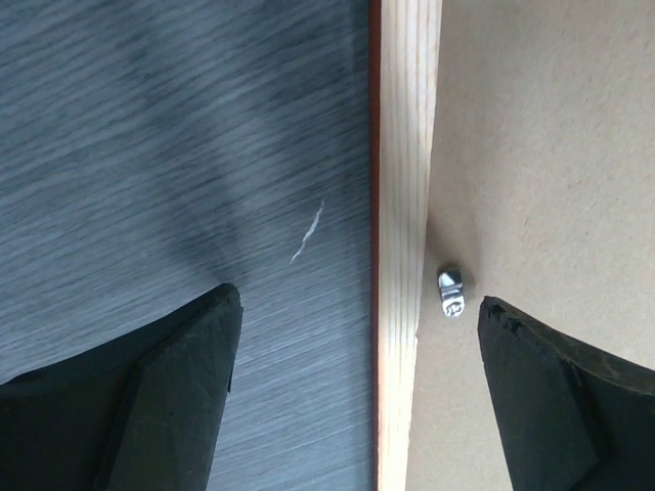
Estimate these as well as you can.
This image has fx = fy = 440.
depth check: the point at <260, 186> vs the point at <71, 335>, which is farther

the point at <71, 335>

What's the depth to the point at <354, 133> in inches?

5 in

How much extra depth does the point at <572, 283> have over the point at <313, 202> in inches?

1 in

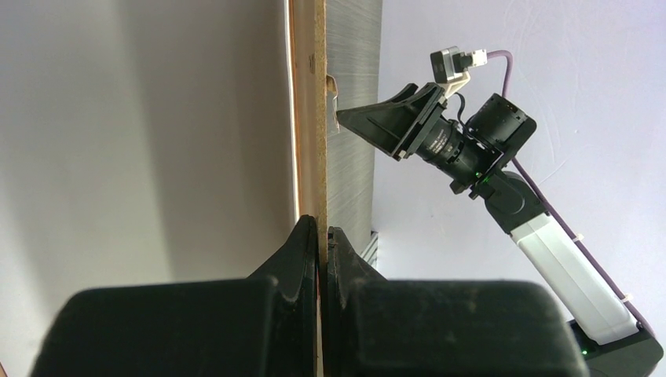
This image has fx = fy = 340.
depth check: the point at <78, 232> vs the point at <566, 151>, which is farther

the point at <566, 151>

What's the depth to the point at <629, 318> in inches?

16 in

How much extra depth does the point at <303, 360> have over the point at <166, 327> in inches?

1 in

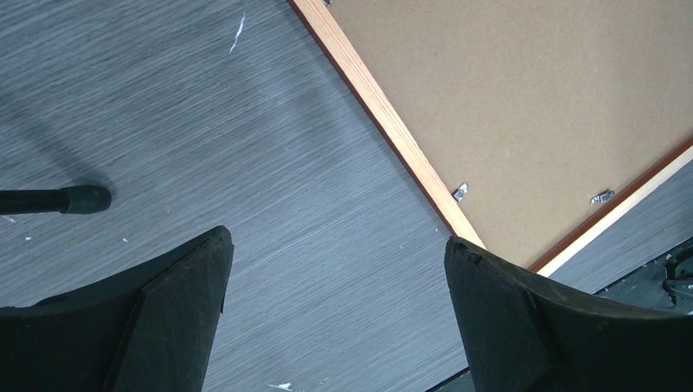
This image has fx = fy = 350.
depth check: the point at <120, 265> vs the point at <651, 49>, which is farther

the point at <651, 49>

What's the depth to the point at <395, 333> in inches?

13 in

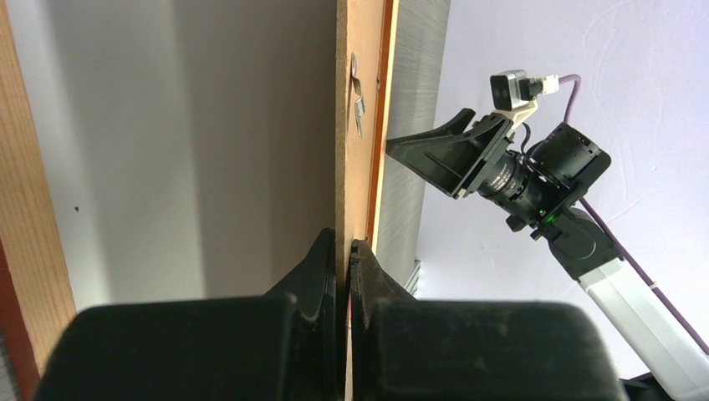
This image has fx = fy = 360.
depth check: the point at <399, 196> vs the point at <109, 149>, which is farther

the point at <399, 196>

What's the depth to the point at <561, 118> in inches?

25 in

